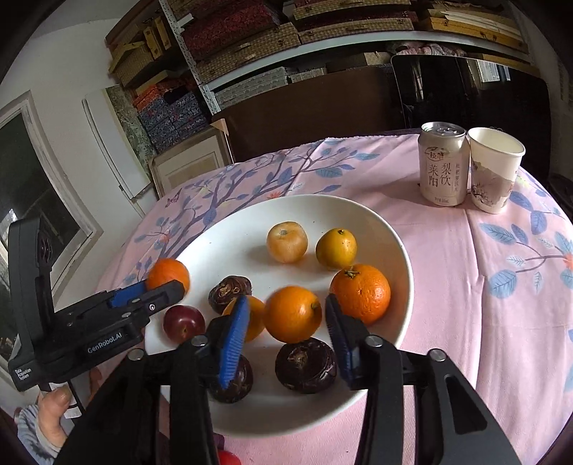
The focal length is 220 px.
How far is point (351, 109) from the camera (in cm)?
83.1
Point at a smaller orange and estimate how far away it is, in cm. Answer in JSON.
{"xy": [293, 310], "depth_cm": 11.7}
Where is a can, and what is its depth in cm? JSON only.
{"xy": [442, 142], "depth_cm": 16.8}
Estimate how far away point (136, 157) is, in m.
1.165
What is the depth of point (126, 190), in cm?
112.3
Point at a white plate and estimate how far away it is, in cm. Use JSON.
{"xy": [233, 247], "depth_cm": 27.3}
